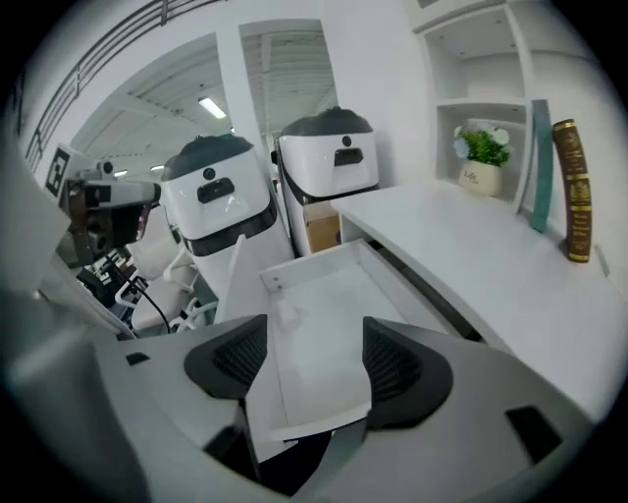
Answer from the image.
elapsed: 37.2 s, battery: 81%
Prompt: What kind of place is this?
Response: An indoor room with white furniture

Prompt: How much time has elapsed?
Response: The elapsed time is 37.2 s.

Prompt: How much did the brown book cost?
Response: I can't tell the book's price from the photo.

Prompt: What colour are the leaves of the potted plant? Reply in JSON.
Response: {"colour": "green"}

Prompt: The drawer located at (323, 258) further away than the point at (199, 177)? Return a boolean.
Response: false

